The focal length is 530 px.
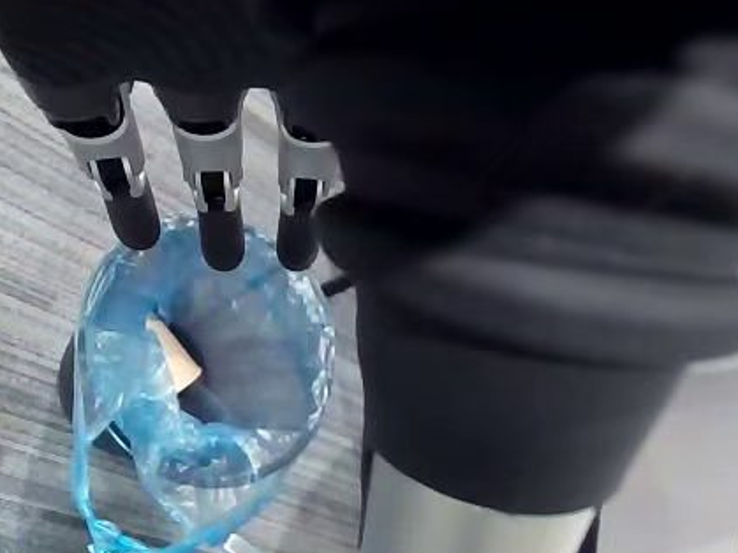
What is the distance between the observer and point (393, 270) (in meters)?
0.062

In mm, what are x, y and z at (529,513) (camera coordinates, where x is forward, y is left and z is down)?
(71, -21, 32)

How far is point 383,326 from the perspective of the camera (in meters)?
0.069

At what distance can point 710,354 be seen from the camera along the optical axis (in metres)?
0.064

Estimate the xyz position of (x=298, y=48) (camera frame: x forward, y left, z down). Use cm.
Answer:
(6.3, 0.8, -2.5)

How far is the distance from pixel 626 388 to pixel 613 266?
0.62 inches

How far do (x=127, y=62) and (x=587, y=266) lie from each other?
0.215 ft

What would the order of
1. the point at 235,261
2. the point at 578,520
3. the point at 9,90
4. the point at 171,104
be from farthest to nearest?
the point at 9,90
the point at 235,261
the point at 171,104
the point at 578,520

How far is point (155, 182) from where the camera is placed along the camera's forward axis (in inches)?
26.13

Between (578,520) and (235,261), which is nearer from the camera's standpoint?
(578,520)

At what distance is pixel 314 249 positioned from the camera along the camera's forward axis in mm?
167

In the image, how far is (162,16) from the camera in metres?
0.067

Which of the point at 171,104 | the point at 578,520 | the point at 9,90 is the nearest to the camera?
the point at 578,520

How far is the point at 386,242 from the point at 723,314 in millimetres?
36

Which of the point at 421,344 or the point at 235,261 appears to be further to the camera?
the point at 235,261

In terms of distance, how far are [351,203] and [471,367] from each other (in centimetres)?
2.4

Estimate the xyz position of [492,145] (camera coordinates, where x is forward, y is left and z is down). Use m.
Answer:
(0.055, -0.012, -0.013)

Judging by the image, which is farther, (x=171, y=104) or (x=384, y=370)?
(x=171, y=104)

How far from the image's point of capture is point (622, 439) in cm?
6.9

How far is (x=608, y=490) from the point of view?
0.075 m

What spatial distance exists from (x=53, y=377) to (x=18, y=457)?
88 millimetres

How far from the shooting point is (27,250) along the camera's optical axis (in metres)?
0.558

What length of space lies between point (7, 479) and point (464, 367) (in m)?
0.609
